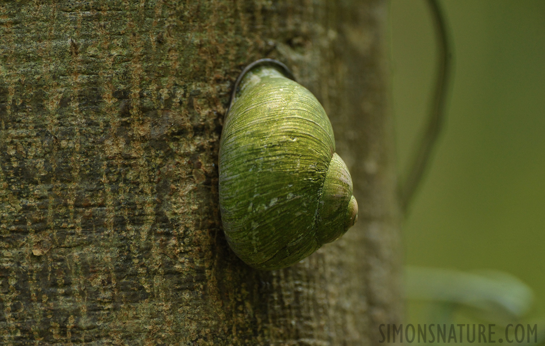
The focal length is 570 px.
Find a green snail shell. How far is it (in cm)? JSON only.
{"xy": [279, 172], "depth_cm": 12.8}
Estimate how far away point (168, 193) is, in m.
0.14
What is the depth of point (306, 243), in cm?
13.4
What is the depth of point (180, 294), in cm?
14.0
